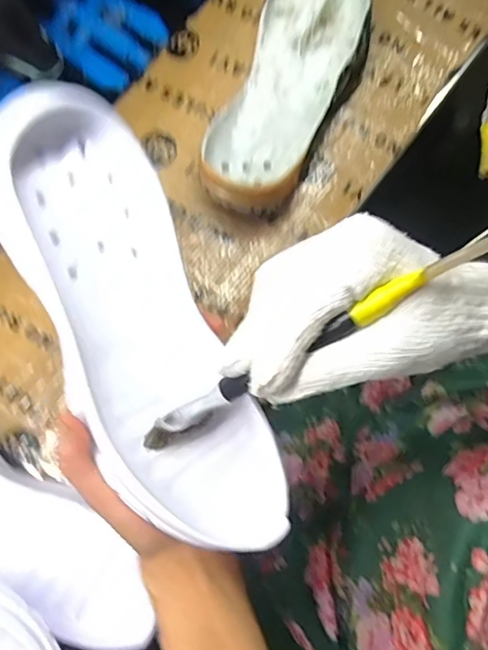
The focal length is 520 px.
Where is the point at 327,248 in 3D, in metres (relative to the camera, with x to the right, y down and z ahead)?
(0.043, -0.039, 0.263)

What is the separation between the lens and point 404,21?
0.475 m

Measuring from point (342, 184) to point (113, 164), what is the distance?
0.238 metres

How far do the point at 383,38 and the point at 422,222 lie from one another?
0.790 meters

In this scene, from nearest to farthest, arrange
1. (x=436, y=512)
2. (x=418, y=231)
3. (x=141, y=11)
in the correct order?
(x=436, y=512) → (x=141, y=11) → (x=418, y=231)

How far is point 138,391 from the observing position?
285mm

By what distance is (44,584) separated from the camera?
39.6cm

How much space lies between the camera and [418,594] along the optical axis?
1.227 feet

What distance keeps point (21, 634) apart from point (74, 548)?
68mm

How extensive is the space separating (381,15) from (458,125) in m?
0.678

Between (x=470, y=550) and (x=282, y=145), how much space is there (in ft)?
1.110

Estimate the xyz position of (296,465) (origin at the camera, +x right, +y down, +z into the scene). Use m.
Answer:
(0.054, 0.144, 0.534)

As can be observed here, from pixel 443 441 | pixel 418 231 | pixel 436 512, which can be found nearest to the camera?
pixel 436 512

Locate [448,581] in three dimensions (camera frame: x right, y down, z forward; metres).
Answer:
(0.140, 0.175, 0.357)

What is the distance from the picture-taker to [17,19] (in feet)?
1.441

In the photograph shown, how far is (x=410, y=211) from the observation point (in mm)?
1197

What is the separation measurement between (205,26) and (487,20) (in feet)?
0.870

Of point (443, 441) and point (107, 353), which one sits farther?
point (443, 441)

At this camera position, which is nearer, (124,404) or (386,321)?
(386,321)

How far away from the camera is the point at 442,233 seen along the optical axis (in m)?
1.217

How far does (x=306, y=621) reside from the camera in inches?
18.97

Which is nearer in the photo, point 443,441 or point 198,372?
point 198,372

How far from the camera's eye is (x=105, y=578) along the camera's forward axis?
0.396 meters
